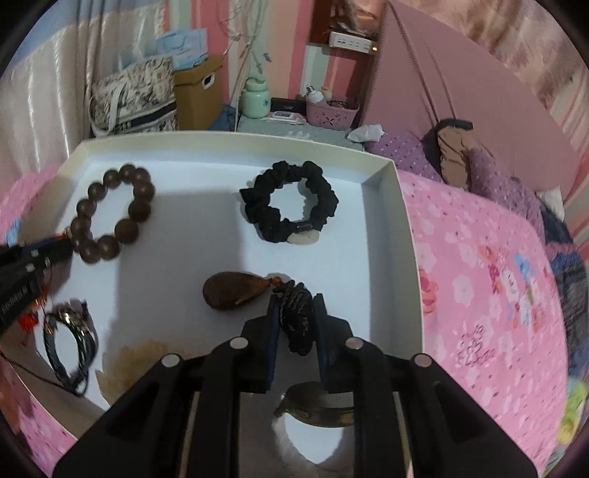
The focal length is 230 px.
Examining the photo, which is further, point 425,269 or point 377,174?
point 377,174

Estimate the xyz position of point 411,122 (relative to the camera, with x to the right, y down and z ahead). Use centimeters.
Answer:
(44.2, -45.2, 69.3)

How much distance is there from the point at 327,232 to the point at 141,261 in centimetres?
13.6

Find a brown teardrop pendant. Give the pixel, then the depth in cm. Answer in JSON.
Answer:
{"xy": [231, 291], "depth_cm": 12.5}

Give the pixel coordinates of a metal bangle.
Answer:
[317,408]

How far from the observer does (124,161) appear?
17.5 cm

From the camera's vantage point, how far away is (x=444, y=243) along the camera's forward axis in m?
0.164

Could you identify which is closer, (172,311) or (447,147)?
(172,311)

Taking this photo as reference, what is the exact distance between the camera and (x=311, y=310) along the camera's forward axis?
0.110m

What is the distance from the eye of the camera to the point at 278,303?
11.0 centimetres

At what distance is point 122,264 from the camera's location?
0.130 meters

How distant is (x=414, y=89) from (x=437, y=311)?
0.808m

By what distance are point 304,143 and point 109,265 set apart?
0.583 ft

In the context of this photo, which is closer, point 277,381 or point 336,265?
point 277,381

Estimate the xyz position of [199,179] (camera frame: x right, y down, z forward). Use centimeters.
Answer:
(-8.0, -5.2, 17.4)

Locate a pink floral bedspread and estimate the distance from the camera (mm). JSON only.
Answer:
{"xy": [479, 276], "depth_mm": 149}

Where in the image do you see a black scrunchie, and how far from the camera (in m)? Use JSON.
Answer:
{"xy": [324, 195], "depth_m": 0.157}

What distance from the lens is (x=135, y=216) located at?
5.38 inches

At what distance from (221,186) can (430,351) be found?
0.198 meters

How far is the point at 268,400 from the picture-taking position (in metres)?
0.103

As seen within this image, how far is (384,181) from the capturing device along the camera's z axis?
0.555ft
